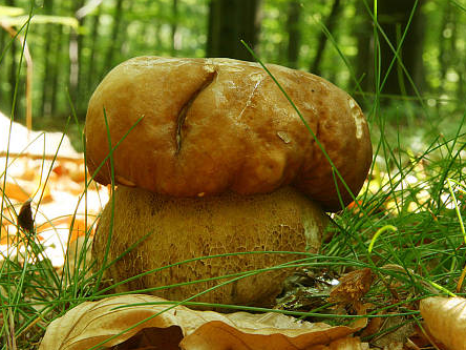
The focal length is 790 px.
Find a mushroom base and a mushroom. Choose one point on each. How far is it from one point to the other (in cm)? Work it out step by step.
Mushroom base: pixel (206, 239), depth ~ 29.9 cm
Mushroom: pixel (217, 172), depth ~ 28.8 cm
Difference across the image ~ 2.6 cm
Depth difference = 29.9 - 28.8 = 1.1 cm
Distance = sqrt(difference across the image**2 + depth difference**2) = sqrt(2.6**2 + 1.1**2) = 2.8 cm
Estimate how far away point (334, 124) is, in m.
0.305
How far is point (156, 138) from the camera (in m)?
0.287
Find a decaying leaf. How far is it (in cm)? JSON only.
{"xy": [353, 289], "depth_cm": 27.0}
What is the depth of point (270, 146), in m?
0.291
